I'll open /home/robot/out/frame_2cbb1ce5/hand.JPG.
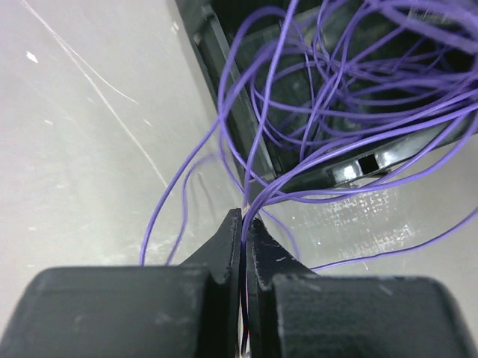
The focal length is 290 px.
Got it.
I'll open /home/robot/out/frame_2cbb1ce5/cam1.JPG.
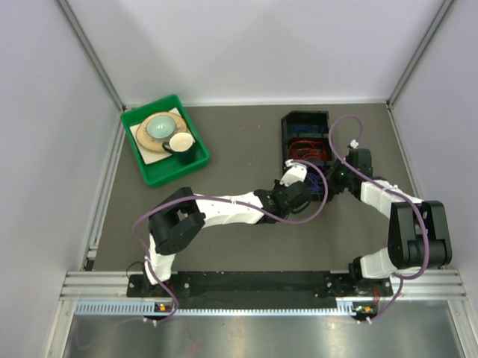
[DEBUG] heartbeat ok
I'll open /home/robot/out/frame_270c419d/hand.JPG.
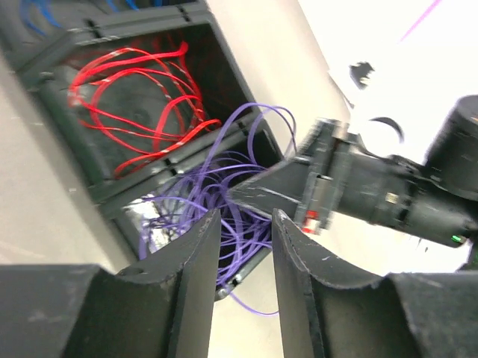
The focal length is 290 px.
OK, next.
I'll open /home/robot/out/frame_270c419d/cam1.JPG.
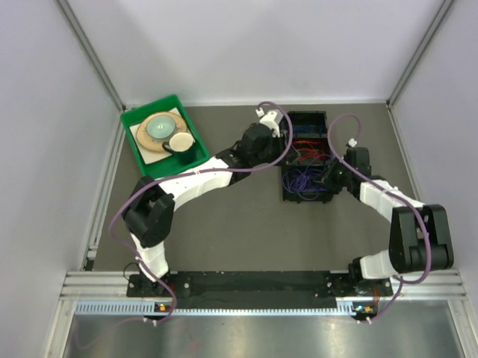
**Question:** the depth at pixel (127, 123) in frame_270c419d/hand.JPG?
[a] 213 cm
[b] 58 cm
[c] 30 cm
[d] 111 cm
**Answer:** c

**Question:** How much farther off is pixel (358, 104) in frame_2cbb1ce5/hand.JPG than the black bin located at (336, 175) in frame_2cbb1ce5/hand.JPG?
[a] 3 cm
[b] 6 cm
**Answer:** b

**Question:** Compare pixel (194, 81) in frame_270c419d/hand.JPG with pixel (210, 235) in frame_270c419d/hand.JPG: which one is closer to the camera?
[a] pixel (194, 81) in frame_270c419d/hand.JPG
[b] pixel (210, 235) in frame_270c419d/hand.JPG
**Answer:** b

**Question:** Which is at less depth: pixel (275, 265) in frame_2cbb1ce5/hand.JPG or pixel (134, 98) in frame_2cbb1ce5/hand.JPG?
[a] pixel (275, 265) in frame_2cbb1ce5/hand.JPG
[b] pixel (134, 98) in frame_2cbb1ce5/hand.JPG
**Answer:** a

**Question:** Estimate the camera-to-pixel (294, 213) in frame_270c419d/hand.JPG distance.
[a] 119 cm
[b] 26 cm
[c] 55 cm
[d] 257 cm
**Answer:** b

